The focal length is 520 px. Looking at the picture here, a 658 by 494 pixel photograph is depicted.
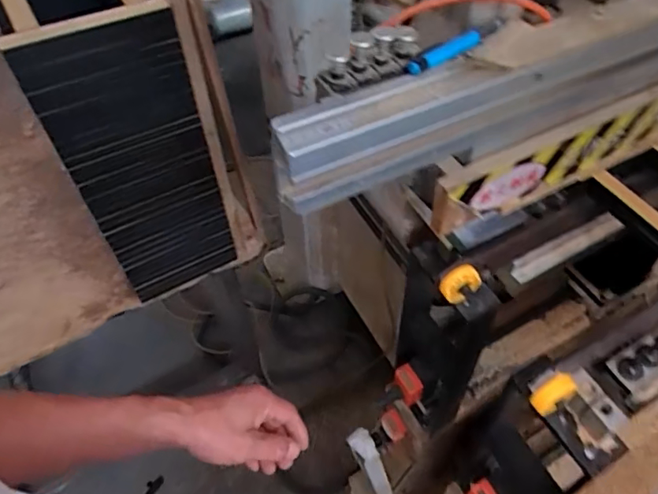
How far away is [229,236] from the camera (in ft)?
3.258

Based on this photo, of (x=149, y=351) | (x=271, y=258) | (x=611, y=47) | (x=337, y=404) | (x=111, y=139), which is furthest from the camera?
(x=271, y=258)

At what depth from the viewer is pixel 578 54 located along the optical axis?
45.7 cm

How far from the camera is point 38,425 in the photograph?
0.487m

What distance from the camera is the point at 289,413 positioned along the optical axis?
22.88 inches

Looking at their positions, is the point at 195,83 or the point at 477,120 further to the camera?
the point at 195,83

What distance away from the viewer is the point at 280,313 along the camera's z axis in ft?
5.830

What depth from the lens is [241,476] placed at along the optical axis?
4.916ft

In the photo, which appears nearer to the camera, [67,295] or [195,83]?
[195,83]

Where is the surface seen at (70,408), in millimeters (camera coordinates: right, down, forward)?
(-230, 143, 499)

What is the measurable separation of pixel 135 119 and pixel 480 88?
479mm

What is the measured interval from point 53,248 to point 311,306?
85.1 cm

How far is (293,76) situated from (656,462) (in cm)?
138.3

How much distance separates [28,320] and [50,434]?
1.974 feet

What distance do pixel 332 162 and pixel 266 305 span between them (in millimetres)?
1422

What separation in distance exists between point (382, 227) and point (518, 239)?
1.877 feet

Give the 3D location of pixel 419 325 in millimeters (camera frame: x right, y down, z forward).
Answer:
(163, 139, 931)

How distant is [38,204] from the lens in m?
1.216

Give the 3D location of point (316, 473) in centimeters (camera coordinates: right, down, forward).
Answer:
(-3.0, 62.1, 149.4)

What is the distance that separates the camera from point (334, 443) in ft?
5.005

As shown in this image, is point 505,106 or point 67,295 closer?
point 505,106

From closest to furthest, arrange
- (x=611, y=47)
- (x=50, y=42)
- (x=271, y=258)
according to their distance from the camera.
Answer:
1. (x=611, y=47)
2. (x=50, y=42)
3. (x=271, y=258)

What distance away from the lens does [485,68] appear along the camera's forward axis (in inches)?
16.82
